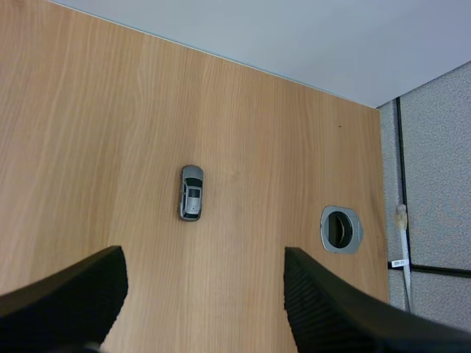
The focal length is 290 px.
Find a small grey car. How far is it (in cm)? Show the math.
Pixel: (190, 207)
Edges: (189, 221), (193, 166)
Size in pixels = √((193 - 189)² + (221 - 166)²) = 55 px
Real size ≈ 6.6 cm
Depth = focal length · real size / size in pixels = 290 · 6.6 / 55 = 34.8 cm
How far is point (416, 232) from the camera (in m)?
0.420
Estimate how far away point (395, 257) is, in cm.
44.2
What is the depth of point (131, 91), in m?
0.347
